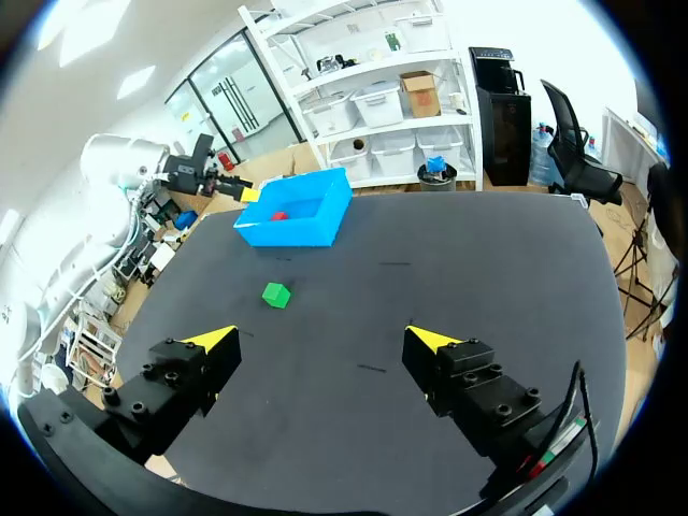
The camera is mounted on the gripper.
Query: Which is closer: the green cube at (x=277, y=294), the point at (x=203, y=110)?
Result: Should be the green cube at (x=277, y=294).
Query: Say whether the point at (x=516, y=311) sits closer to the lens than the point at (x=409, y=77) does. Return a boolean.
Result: true
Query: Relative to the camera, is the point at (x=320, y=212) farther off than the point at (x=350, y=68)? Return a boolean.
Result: false
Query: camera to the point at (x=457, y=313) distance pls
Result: Close to 0.246 m.
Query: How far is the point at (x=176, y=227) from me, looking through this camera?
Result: Estimated at 2.957 m.
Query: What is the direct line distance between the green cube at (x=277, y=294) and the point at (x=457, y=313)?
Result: Roughly 0.263 m in a straight line.
